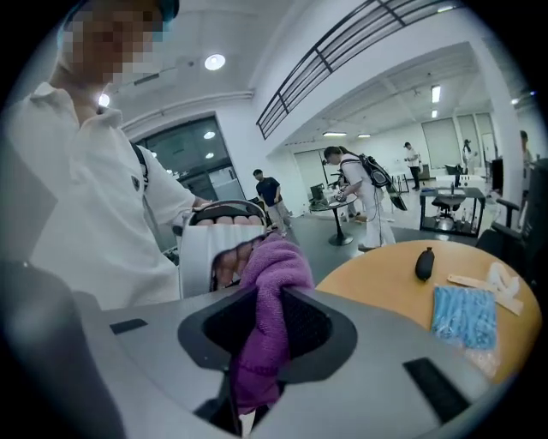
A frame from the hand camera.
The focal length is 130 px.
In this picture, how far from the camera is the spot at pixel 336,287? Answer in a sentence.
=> That's 49 centimeters.
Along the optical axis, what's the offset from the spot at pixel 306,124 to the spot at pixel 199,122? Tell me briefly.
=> Approximately 83 centimeters.
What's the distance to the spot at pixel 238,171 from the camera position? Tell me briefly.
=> 377 centimeters or so.
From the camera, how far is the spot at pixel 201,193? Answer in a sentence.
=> I'd estimate 366 centimeters.
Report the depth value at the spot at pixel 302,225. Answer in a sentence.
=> That's 372 centimeters.
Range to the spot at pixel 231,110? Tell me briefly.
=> Estimated at 332 centimeters.
